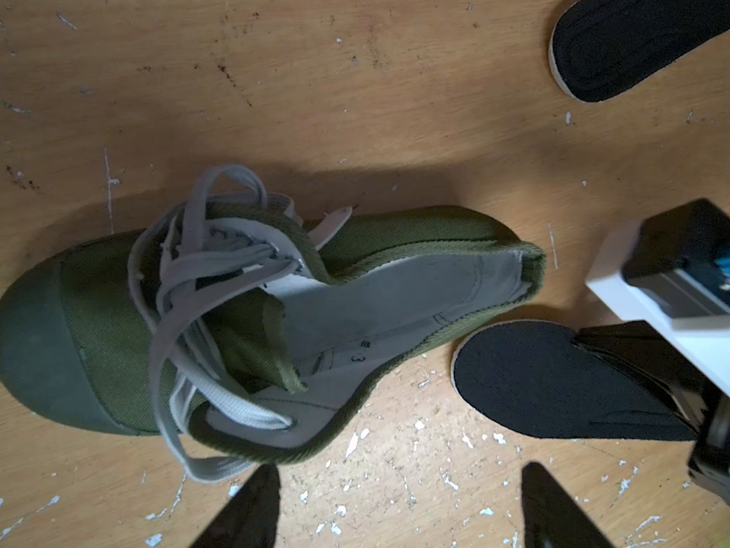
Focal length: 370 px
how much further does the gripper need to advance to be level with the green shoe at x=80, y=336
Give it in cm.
About 7.1 centimetres.
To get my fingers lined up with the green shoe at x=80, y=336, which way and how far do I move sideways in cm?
Roughly 13.7 centimetres to the left for the green shoe at x=80, y=336.
